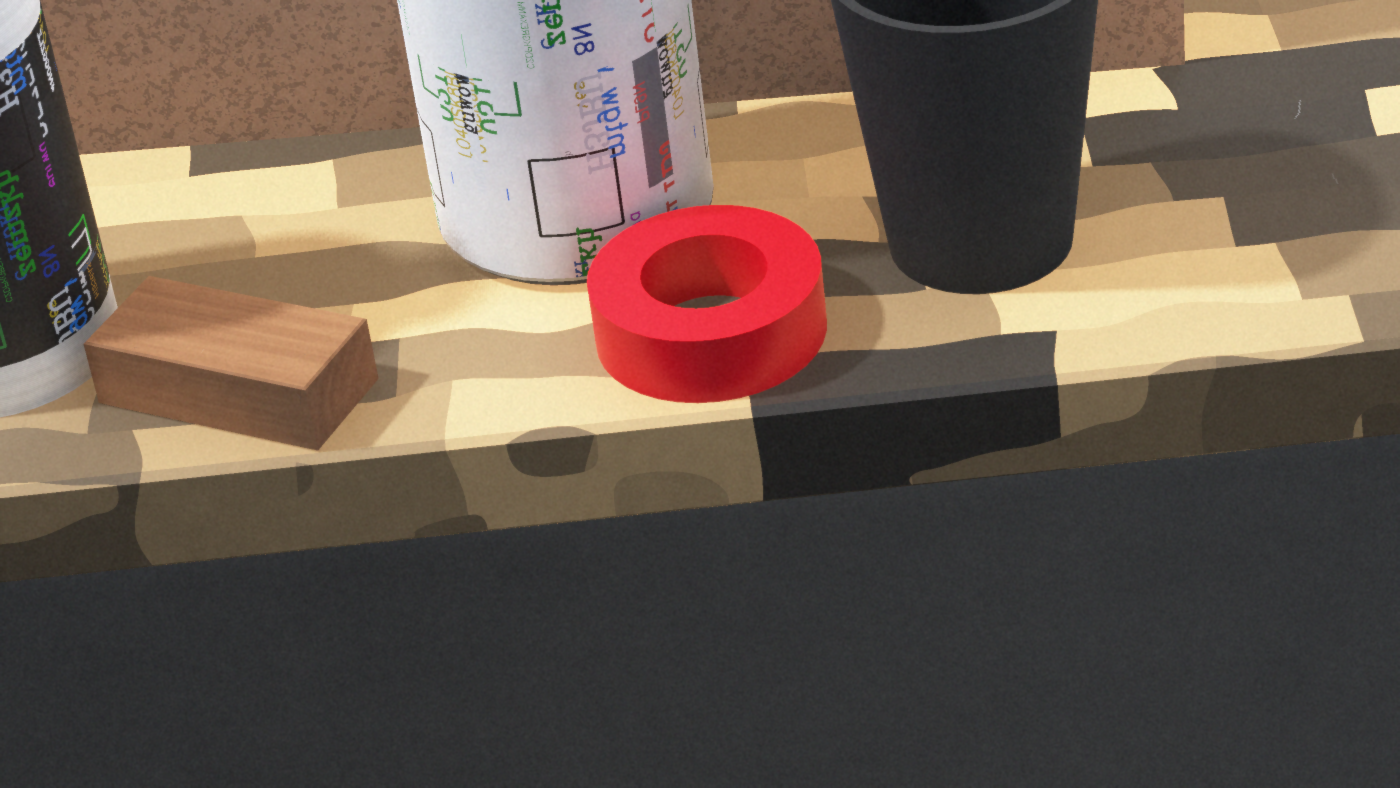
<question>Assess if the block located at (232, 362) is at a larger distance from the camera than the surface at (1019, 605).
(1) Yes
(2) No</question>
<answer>(2) No</answer>
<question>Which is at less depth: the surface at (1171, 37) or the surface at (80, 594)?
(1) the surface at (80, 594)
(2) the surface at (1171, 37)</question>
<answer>(2) the surface at (1171, 37)</answer>
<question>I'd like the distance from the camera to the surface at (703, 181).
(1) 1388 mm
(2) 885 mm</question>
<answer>(2) 885 mm</answer>
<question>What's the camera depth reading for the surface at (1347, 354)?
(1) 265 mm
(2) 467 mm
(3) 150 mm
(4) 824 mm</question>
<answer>(4) 824 mm</answer>
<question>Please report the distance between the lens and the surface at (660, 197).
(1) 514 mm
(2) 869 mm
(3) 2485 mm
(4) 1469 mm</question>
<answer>(2) 869 mm</answer>
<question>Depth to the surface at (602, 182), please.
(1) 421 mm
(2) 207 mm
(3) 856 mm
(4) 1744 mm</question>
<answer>(3) 856 mm</answer>
